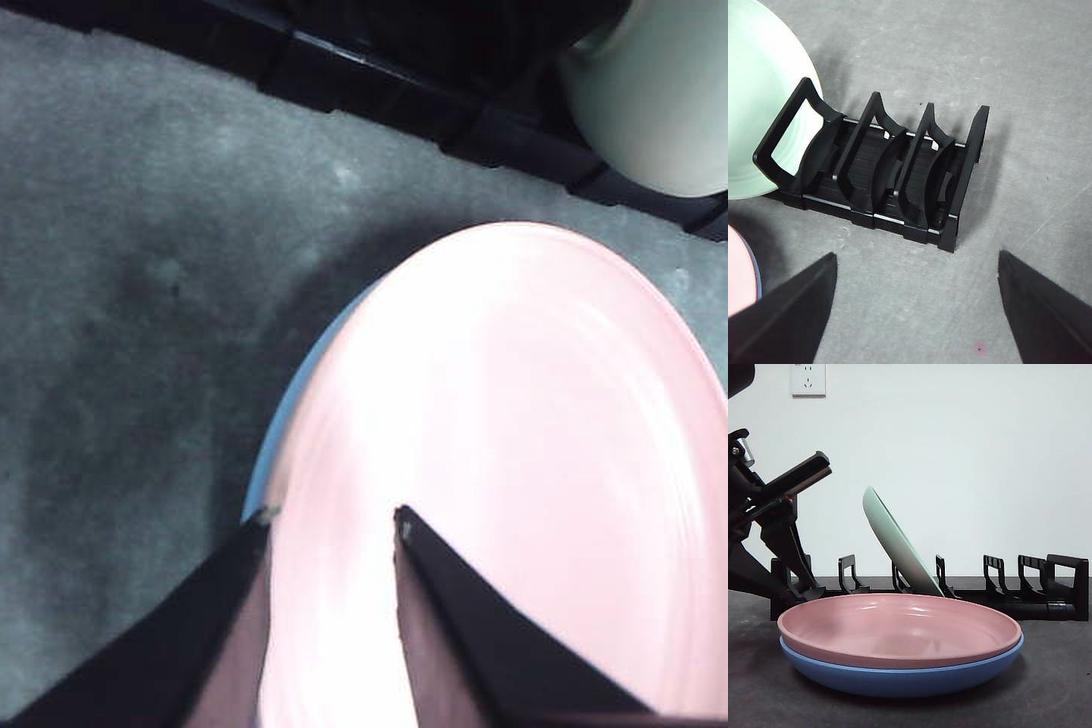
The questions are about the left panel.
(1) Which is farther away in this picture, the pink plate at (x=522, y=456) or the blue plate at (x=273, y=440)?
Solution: the pink plate
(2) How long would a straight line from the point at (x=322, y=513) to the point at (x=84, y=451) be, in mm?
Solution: 56 millimetres
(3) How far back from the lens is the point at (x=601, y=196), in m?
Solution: 0.27 metres
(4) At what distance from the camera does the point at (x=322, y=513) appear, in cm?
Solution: 16 centimetres
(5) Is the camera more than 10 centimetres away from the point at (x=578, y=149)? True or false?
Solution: true
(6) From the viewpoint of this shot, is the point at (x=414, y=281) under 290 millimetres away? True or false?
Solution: true
